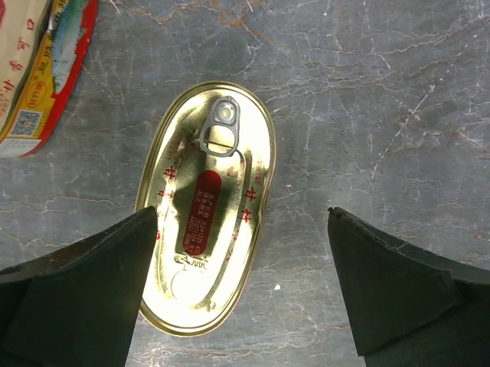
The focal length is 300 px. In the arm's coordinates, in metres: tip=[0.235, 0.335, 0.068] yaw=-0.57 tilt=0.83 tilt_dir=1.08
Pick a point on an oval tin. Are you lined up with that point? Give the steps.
Oval tin: pixel (208, 198)
Spot straight below the gripper: (244, 212)
Error right in the image ≈ -0.021 m
Error up in the image ≈ 0.008 m
Image right, in the arm's axes = (cos(yaw), sin(yaw)) = (cos(-0.57), sin(-0.57)) = (0.842, -0.540)
Image up, in the arm's axes = (-sin(yaw), cos(yaw)) = (0.540, 0.842)
Move = error right × image right + error up × image up = -0.021 × (0.842, -0.540) + 0.008 × (0.540, 0.842) = (-0.013, 0.018) m
Goal = tip + move = (0.235, 0.335) + (-0.013, 0.018) = (0.222, 0.353) m
Distance to move = √((-0.013)² + 0.018²) = 0.022 m
Lined up (within 0.02 m)? 0.022 ≥ 0.02, so no
